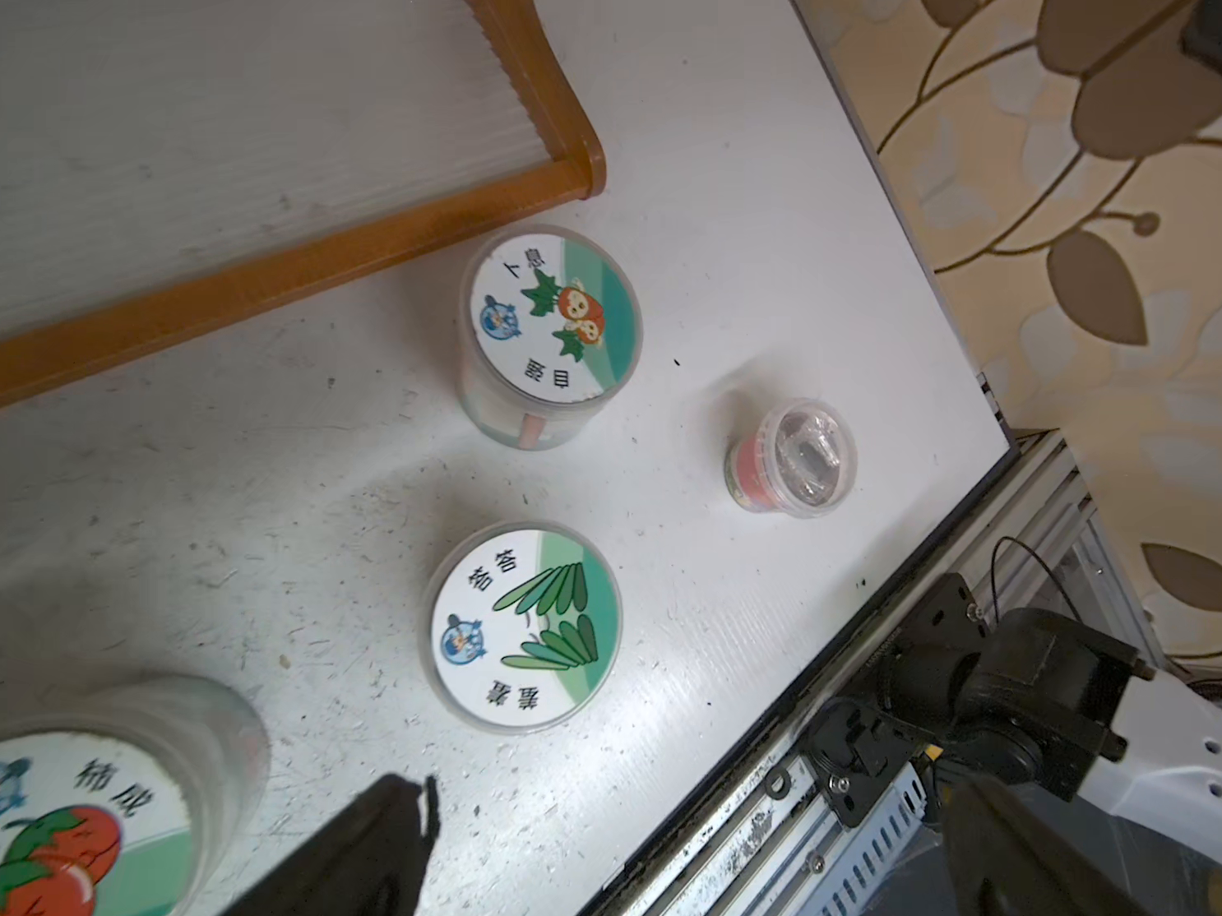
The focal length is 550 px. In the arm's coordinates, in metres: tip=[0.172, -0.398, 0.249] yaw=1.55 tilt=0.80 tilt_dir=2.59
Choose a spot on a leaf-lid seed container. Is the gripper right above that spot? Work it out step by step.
Leaf-lid seed container: at (524, 627)
Going straight down, the gripper lands at: (523, 694)
Offset right in the image: about -0.002 m
Offset up in the image: about 0.025 m
Image right, in the arm's axes = (cos(yaw), sin(yaw)) = (cos(1.55), sin(1.55)) = (0.021, 1.000)
Image up, in the arm's axes = (-sin(yaw), cos(yaw)) = (-1.000, 0.021)
Move = offset right * image right + offset up * image up = -0.002 * (0.021, 1.000) + 0.025 * (-1.000, 0.021) = (-0.025, -0.001) m
New position = tip + move = (0.172, -0.398) + (-0.025, -0.001) = (0.147, -0.399) m
Distance to move = sqrt((-0.025)^2 + (-0.001)^2) = 0.025 m
Lined up (within 0.02 m)? 0.025 >= 0.02, so no
